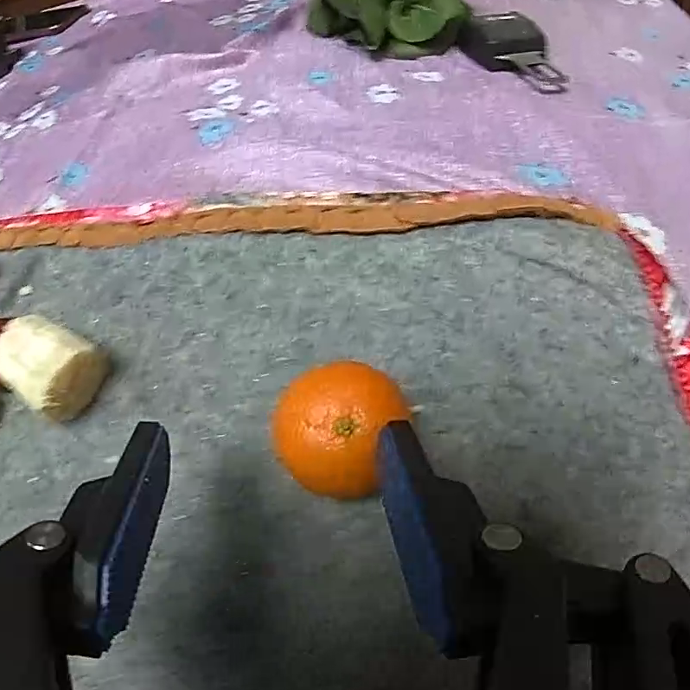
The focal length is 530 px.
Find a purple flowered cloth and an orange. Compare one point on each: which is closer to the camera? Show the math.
Purple flowered cloth: pixel (196, 90), depth: about 33.2 cm
Orange: pixel (330, 413), depth: about 12.9 cm
Depths: 12.9 < 33.2
Closer to the camera: orange
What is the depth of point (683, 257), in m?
0.170
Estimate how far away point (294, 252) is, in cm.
20.4
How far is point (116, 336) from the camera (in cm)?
19.7
